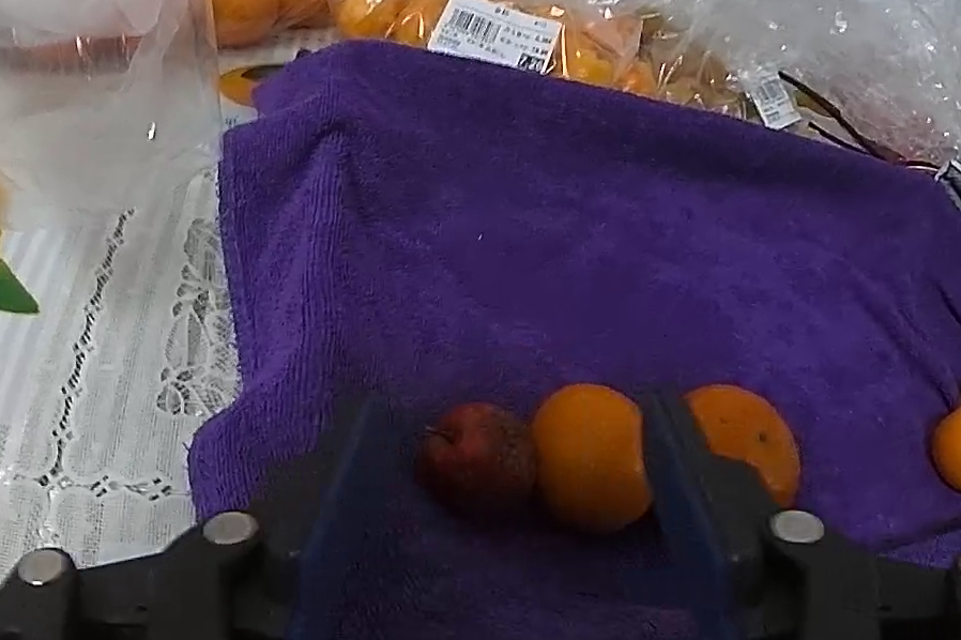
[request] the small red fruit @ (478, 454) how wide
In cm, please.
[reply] 2.6
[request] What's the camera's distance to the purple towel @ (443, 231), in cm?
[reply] 20.7
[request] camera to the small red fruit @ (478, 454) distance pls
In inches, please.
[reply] 5.3
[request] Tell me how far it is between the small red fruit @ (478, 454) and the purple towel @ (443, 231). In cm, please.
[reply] 8.8
